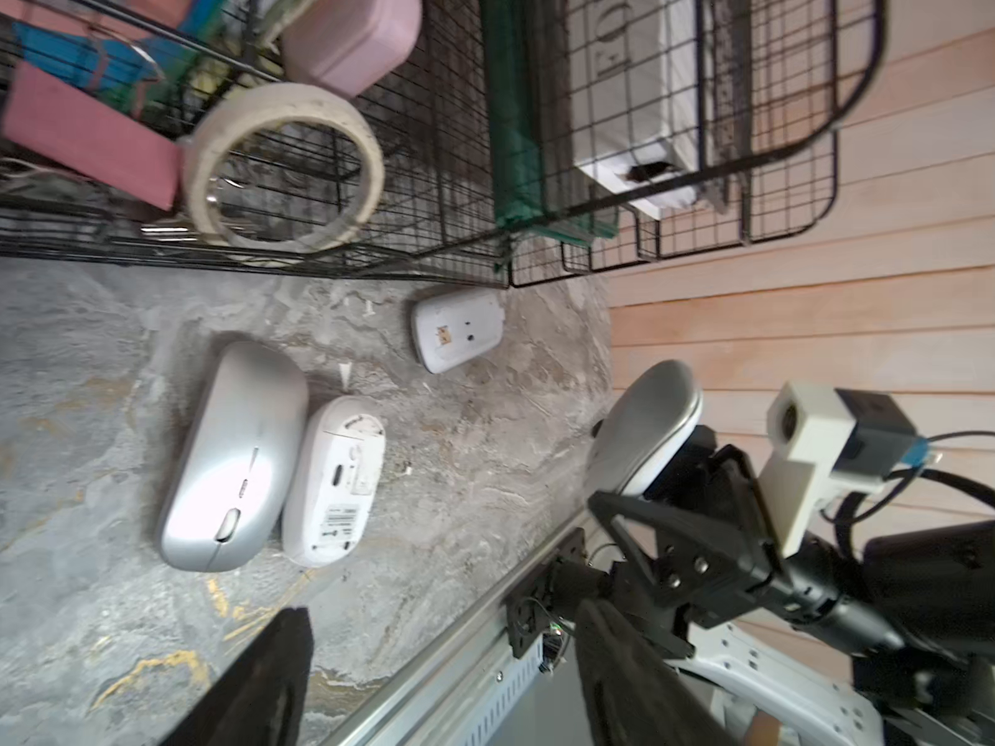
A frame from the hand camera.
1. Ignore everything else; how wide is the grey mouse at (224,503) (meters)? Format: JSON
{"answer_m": 0.053}
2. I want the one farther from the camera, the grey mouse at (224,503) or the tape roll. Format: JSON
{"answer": "grey mouse"}
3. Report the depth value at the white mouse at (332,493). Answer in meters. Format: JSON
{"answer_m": 0.241}
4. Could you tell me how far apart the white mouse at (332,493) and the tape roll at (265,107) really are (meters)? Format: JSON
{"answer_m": 0.178}
